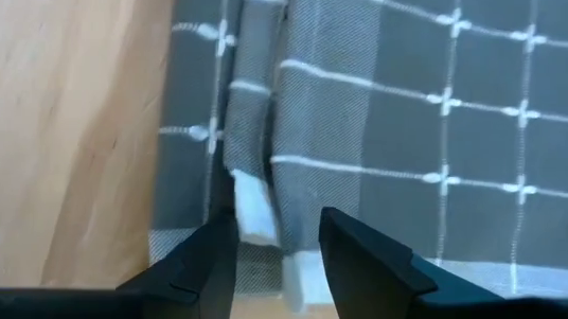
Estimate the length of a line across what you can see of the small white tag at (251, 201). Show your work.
Real size ≈ 2.4 cm
Endpoints: (246, 173), (260, 245)
Apparent size = √((260 - 246)² + (245 - 173)²) = 73 px
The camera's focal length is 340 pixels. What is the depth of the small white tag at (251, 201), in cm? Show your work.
Distance = focal length × real size / apparent size = 340 × 2.4 / 73 = 11.2 cm
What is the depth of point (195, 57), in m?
0.111
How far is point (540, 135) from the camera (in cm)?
13.6
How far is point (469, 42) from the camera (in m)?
0.132
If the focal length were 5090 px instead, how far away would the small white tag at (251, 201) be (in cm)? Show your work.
Distance = focal length × real size / apparent size = 5090 × 2.4 / 73 = 167.3 cm
